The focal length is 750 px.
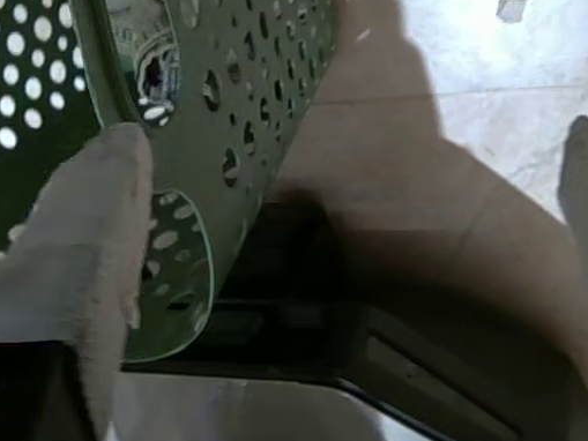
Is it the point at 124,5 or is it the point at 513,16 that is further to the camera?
the point at 513,16

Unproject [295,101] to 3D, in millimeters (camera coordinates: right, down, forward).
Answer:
(-1, -75, 460)

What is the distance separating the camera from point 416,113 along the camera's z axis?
615mm

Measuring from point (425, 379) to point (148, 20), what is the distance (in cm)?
30.2

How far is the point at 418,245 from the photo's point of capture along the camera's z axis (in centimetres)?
68.5

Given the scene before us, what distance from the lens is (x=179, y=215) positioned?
0.345 m

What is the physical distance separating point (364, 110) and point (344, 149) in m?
0.043

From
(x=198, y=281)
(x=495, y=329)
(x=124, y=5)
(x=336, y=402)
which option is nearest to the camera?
(x=124, y=5)

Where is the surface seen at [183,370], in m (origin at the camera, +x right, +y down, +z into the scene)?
(-0.073, 0.096, 0.491)

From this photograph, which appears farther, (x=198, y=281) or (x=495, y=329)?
(x=495, y=329)

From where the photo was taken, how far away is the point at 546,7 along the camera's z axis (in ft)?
1.752

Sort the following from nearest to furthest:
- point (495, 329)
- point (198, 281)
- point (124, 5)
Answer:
point (124, 5) < point (198, 281) < point (495, 329)

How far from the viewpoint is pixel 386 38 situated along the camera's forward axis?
588mm

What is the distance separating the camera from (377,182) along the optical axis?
26.13 inches

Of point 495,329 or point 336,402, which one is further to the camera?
point 495,329

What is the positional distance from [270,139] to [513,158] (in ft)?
0.891

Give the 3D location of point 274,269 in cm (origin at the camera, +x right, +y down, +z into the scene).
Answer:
(-1.7, 3.8, 59.0)

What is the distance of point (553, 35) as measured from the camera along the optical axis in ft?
1.780

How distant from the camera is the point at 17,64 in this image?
57.5cm

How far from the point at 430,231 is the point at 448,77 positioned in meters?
0.149

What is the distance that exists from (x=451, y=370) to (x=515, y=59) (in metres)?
0.239

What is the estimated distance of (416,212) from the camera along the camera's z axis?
668 mm
